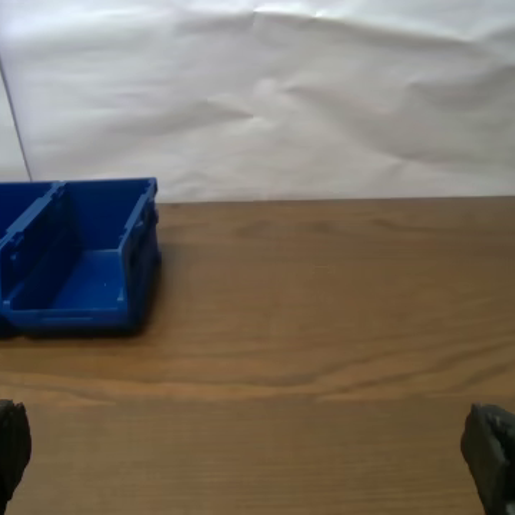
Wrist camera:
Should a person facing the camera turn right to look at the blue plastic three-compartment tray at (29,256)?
yes
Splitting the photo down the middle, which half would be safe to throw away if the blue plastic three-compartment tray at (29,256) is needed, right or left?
right
